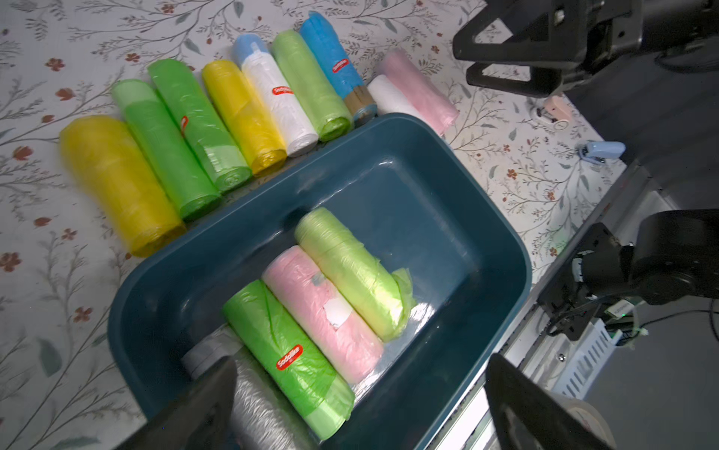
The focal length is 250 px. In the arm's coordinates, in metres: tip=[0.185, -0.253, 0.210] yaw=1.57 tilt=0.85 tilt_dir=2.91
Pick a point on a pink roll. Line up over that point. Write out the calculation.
Pink roll: at (308, 294)
Going straight down, the gripper lands at: (319, 340)
Offset right in the image ≈ -0.012 m
Offset up in the image ≈ 0.037 m
Image right, in the arm's axes = (cos(yaw), sin(yaw)) = (cos(1.57), sin(1.57)) = (0.001, 1.000)
Image up, in the arm's axes = (-sin(yaw), cos(yaw)) = (-1.000, 0.001)
Move = offset right × image right + offset up × image up = -0.012 × (0.001, 1.000) + 0.037 × (-1.000, 0.001) = (-0.037, -0.012) m
New position = tip + move = (0.185, -0.253) + (-0.037, -0.012) = (0.148, -0.265) m
Length of the move = √((-0.037)² + (-0.012)²) = 0.039 m
Already lined up (within 0.02 m)? 0.039 ≥ 0.02, so no
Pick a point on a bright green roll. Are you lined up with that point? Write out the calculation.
Bright green roll: at (323, 105)
Going straight down, the gripper lands at: (319, 340)
Offset right in the image ≈ -0.008 m
Offset up in the image ≈ 0.246 m
Image right, in the arm's axes = (cos(yaw), sin(yaw)) = (cos(1.57), sin(1.57)) = (0.001, 1.000)
Image up, in the arm's axes = (-sin(yaw), cos(yaw)) = (-1.000, 0.001)
Move = offset right × image right + offset up × image up = -0.008 × (0.001, 1.000) + 0.246 × (-1.000, 0.001) = (-0.246, -0.008) m
New position = tip + move = (0.185, -0.253) + (-0.246, -0.008) = (-0.061, -0.261) m
Length of the move = √((-0.246)² + (-0.008)²) = 0.246 m
Lined up (within 0.02 m)? 0.246 ≥ 0.02, so no
